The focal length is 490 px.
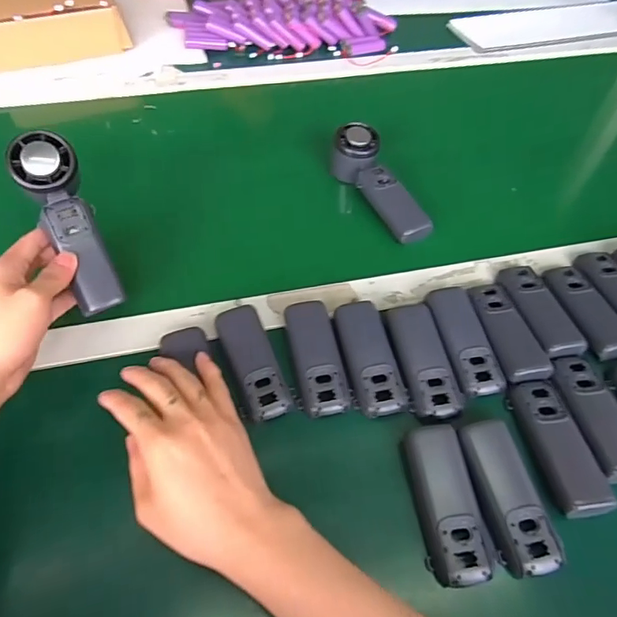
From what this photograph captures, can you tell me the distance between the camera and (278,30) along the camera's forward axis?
0.736 m

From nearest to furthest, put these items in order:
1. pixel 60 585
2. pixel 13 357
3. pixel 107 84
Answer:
pixel 13 357
pixel 60 585
pixel 107 84

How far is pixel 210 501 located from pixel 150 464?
4.7 cm

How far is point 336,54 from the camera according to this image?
2.510 ft

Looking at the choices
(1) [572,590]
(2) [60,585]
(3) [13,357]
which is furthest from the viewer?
(1) [572,590]

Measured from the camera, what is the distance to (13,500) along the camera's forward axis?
407mm

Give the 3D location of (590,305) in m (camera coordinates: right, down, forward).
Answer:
(0.269, -0.004, 0.470)

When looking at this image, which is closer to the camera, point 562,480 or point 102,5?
point 562,480

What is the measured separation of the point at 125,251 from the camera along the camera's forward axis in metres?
0.657

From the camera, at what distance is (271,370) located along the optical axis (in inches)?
16.64

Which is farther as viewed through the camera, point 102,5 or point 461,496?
point 102,5

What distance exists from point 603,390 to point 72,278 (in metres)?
0.467

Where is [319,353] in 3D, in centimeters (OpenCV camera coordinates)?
(1.0, 3.9, 43.4)

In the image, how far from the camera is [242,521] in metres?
0.316

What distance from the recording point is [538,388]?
1.400ft

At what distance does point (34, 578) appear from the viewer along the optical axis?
1.342 ft

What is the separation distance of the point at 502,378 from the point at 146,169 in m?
0.506

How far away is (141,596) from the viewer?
0.454m

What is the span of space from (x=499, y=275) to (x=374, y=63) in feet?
1.477

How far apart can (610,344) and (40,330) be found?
486mm

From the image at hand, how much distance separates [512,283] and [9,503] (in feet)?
1.611

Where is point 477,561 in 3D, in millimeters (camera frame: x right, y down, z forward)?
(116, 172, 354)

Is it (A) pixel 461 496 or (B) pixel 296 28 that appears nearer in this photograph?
(A) pixel 461 496
